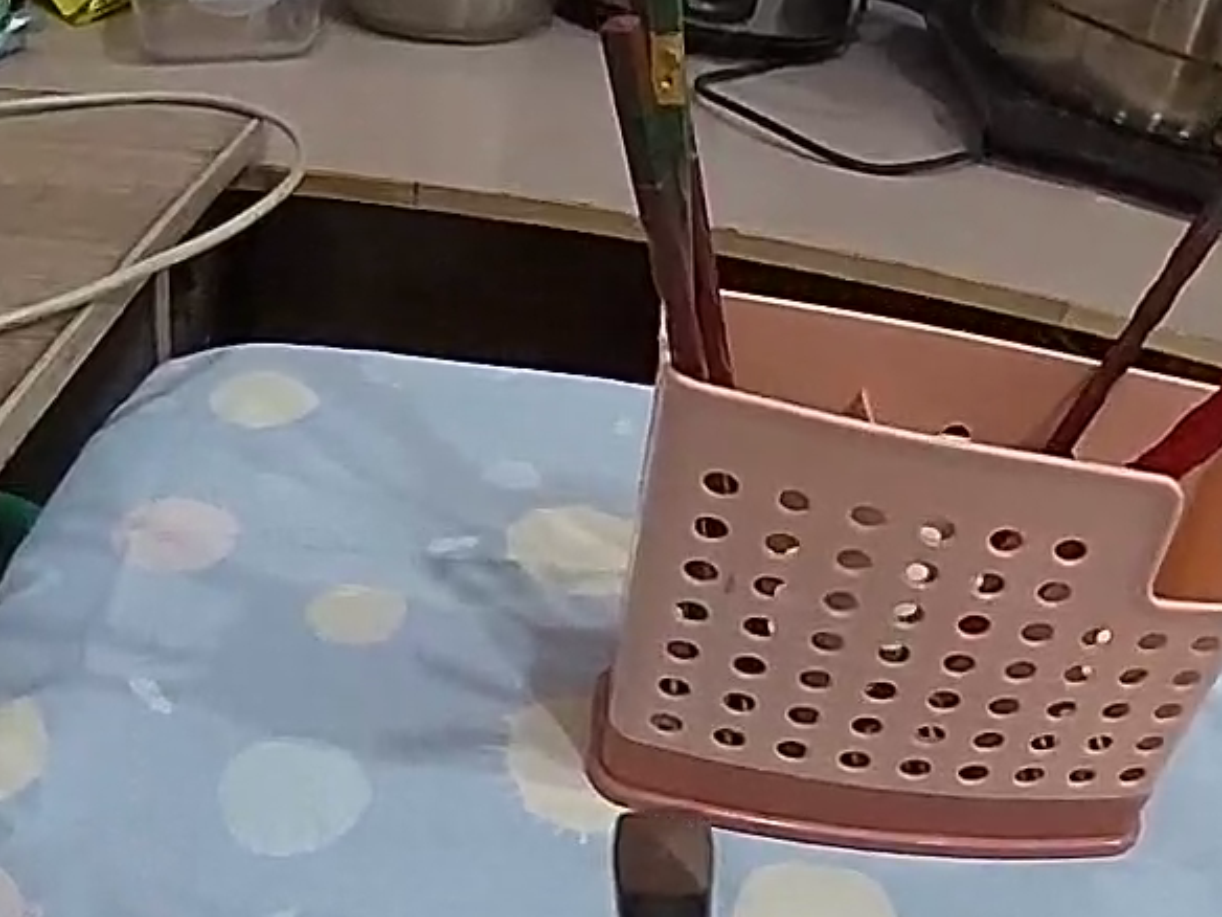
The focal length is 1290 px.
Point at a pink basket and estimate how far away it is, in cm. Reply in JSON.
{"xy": [911, 629], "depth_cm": 34.7}
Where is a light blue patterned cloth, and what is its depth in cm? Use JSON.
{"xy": [237, 865], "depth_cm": 35.2}
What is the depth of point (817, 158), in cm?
77.0
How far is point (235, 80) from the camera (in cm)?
71.9
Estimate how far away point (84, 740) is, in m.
0.375
